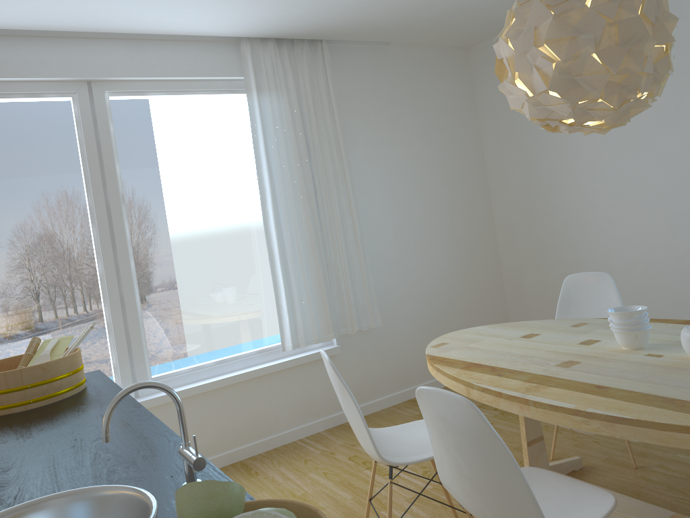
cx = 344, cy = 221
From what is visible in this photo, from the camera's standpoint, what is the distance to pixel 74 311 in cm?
346

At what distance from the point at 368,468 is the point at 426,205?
6.92 feet

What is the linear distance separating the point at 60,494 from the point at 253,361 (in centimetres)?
280

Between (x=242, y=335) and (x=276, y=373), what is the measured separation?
34 cm

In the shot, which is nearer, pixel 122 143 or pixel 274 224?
pixel 122 143

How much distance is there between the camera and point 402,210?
4.61 metres

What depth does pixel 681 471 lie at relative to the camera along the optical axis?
9.20 ft

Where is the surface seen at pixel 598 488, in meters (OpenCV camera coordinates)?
(0.78, 0.82, 1.83)

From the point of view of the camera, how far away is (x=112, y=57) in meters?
3.59

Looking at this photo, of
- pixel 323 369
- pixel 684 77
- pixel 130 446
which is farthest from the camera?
pixel 323 369

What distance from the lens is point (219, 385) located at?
3.72 metres

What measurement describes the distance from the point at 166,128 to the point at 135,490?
2.98 meters

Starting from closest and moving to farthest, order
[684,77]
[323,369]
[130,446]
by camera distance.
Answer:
1. [130,446]
2. [684,77]
3. [323,369]

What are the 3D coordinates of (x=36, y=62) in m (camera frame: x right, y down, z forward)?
(-1.74, -0.90, 3.37)

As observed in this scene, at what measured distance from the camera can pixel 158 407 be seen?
11.7 ft

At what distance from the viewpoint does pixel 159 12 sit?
331 cm

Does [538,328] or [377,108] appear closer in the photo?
[538,328]

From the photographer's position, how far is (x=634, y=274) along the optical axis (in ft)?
13.3

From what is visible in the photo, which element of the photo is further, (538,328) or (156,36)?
(156,36)

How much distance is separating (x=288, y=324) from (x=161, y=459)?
104 inches

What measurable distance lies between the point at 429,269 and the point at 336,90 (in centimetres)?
156

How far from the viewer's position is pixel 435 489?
9.85 feet

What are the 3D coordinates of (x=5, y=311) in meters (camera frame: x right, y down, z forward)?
(-1.87, 0.50, 3.28)
